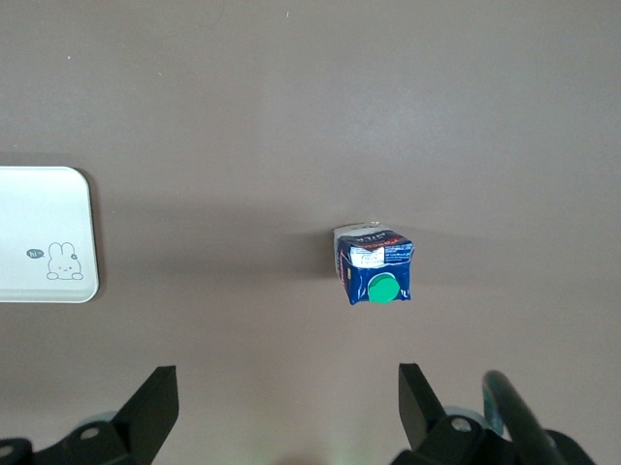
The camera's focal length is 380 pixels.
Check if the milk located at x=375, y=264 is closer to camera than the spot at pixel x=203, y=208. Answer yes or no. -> Yes.
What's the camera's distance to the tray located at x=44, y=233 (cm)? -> Looks like 59.4 cm.
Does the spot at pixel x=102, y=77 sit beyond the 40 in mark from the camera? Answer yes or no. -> No.
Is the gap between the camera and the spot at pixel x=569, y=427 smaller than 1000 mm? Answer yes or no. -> Yes.
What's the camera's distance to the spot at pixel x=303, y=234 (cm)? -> Depth: 58.9 cm.
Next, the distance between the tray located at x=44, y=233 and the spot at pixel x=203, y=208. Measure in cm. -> Around 26.1 cm.
